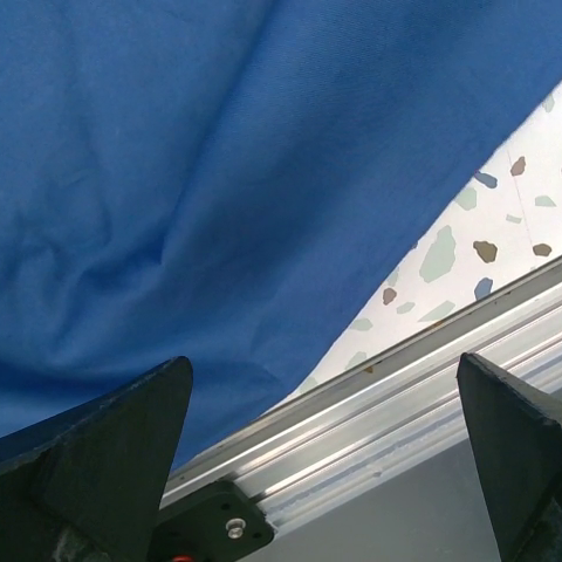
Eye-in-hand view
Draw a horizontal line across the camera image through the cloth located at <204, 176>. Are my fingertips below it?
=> Yes.
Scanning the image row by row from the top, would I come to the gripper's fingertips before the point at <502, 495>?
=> Yes.
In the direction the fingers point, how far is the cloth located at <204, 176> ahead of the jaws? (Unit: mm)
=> 97 mm.
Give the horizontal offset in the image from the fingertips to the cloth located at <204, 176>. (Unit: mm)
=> Left 59 mm.
